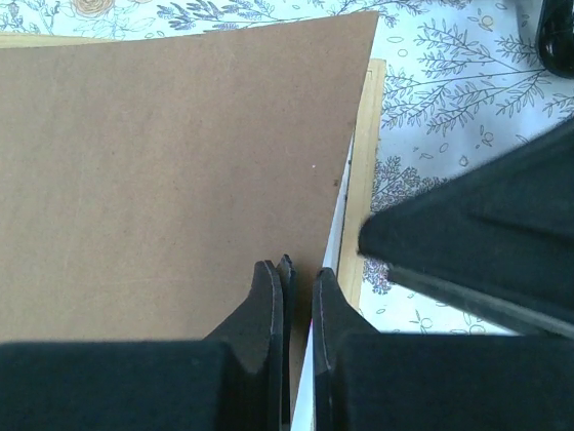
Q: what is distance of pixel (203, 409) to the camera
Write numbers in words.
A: Three centimetres
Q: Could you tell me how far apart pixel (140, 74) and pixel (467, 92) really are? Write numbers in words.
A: Twenty-one centimetres
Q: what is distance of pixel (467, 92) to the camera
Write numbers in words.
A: Twenty-nine centimetres
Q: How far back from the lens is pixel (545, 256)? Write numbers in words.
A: Twelve centimetres
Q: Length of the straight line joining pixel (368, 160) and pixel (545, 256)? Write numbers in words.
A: Eighteen centimetres
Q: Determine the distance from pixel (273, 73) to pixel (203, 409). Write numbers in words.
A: Fourteen centimetres
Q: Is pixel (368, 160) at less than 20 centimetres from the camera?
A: No
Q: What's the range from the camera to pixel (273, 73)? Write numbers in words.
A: Sixteen centimetres
